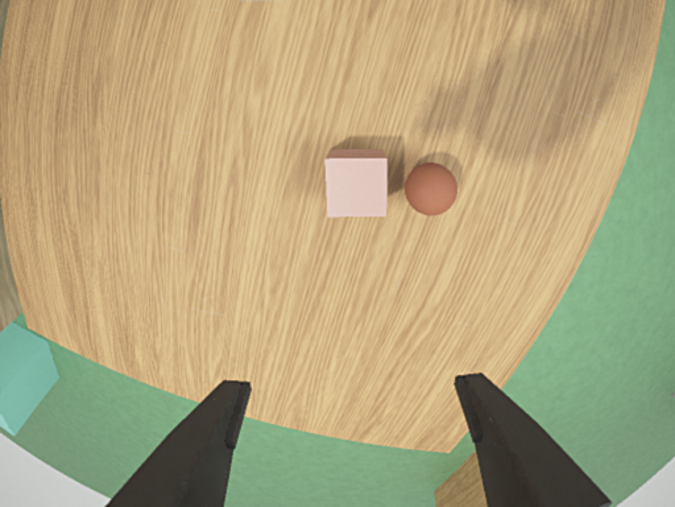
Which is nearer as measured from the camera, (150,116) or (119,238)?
(150,116)

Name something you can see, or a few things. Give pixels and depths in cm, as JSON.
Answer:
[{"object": "block", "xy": [356, 182], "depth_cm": 24.8}, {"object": "ball", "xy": [430, 189], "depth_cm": 24.9}]

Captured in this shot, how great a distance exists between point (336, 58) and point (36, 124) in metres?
0.341

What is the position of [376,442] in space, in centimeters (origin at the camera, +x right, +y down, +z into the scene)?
(5.6, 27.1, 44.9)

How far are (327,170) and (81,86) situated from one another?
10.77 inches

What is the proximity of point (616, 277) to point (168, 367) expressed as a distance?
174.9 cm

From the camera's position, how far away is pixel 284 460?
1.940 meters

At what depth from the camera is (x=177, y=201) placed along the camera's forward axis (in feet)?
1.010

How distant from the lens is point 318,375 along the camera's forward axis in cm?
39.2

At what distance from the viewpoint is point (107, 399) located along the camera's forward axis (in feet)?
6.079

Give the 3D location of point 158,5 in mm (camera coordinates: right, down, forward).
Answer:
(-158, -219, 227)

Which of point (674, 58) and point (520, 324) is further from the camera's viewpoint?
point (674, 58)

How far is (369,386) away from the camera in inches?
15.59

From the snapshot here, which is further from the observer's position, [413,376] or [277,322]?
[413,376]

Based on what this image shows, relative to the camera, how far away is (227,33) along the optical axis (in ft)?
0.790

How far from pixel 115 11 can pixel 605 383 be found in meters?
2.477

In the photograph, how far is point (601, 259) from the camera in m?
1.234

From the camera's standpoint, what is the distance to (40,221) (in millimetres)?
325
